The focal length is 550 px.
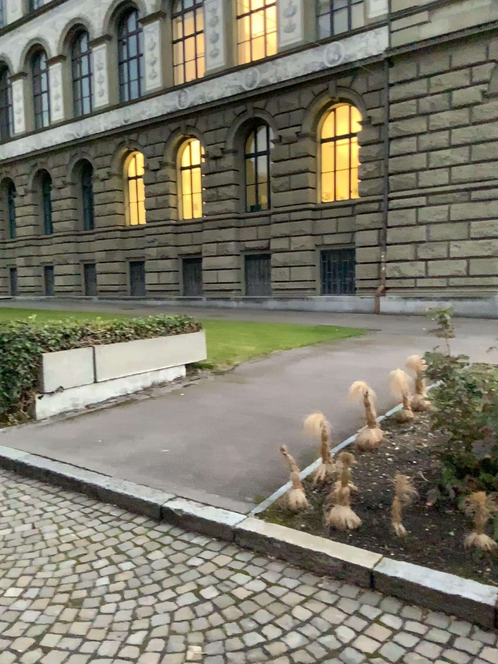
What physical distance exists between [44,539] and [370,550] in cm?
191

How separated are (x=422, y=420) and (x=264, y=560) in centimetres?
195

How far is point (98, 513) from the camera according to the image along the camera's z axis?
143 inches

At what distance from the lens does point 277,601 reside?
8.46 feet

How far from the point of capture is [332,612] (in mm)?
2486

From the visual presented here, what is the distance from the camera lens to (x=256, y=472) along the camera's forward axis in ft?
13.1

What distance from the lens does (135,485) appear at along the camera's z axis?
12.5 feet

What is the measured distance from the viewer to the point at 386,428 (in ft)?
14.5

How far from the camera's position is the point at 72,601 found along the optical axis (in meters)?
2.64

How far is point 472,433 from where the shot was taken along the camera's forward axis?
316 cm

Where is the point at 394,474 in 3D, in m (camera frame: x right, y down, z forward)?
(0.92, 0.95, 3.46)

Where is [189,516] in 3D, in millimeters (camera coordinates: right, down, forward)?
(-366, 1198, 3432)

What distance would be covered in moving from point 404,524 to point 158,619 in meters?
1.40

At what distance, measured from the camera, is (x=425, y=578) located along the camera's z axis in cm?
256

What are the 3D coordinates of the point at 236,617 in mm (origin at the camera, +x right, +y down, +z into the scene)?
(-54, 1321, 2477)
